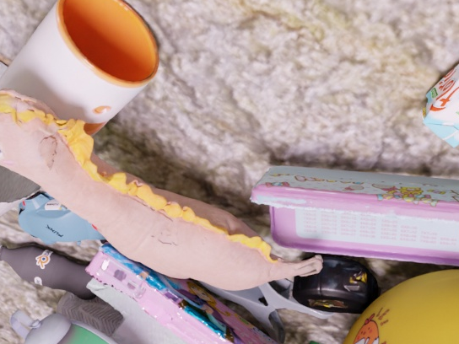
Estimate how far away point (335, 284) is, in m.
0.67
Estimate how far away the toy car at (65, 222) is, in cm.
73.1
